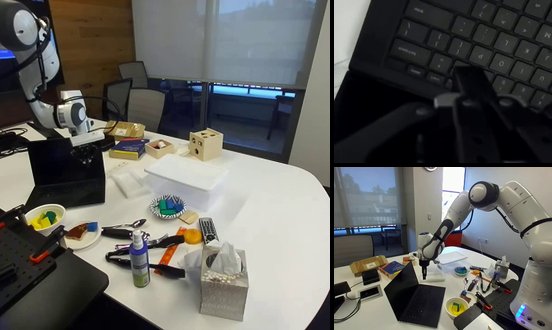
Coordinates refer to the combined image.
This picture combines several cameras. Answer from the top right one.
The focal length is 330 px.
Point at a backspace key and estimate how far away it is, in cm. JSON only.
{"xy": [411, 51], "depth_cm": 27.9}
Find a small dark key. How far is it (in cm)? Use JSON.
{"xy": [395, 63], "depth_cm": 28.3}
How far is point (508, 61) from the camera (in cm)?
27.8
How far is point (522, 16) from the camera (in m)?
0.27
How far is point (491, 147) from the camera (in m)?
0.09
